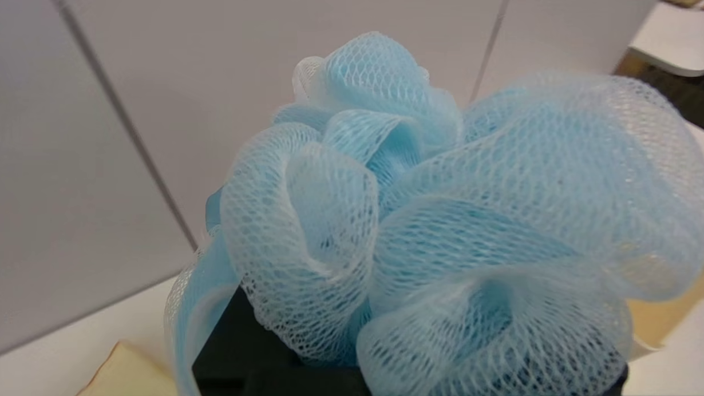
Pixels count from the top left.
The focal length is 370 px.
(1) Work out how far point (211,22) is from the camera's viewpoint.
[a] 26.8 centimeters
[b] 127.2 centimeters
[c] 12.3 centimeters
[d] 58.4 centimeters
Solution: [a] 26.8 centimeters
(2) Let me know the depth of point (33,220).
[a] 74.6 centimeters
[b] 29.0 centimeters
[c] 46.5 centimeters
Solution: [b] 29.0 centimeters
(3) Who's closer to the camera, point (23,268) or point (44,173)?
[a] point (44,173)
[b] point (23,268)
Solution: [a] point (44,173)
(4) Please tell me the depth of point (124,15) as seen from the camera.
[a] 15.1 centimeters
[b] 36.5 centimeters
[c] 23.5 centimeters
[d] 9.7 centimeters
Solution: [c] 23.5 centimeters
